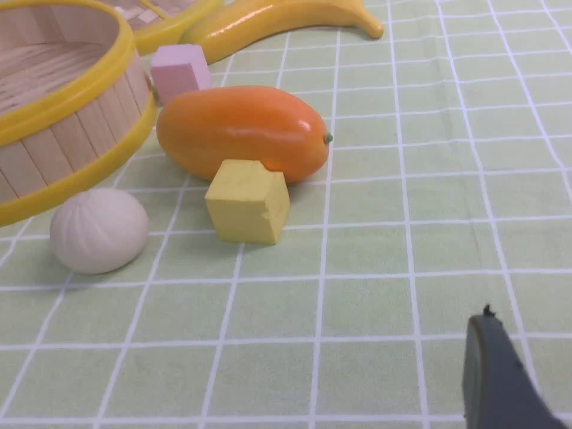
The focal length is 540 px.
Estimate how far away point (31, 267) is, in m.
0.343
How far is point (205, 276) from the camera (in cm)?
32.2
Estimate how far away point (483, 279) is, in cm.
29.8
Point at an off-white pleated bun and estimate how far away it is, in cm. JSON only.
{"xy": [99, 231], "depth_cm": 30.9}
